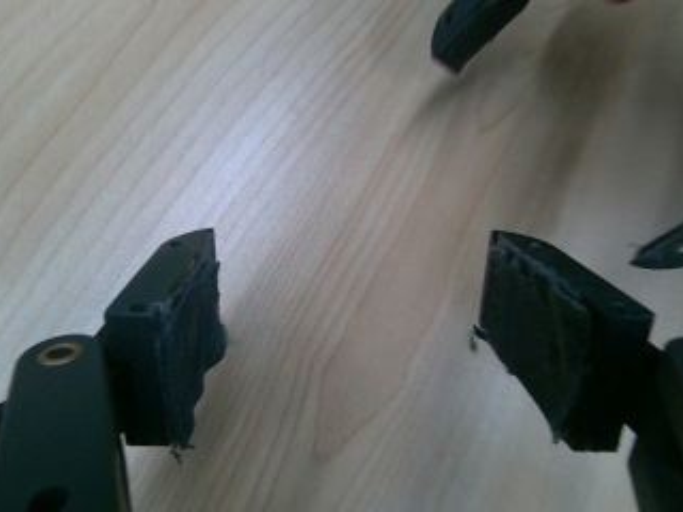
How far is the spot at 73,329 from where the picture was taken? 126 mm
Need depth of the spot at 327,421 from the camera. 134 mm
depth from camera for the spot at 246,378 133 mm
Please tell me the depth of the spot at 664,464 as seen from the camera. 66 mm
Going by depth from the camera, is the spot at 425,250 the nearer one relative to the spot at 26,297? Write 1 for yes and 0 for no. 0
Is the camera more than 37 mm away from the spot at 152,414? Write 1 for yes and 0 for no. 1
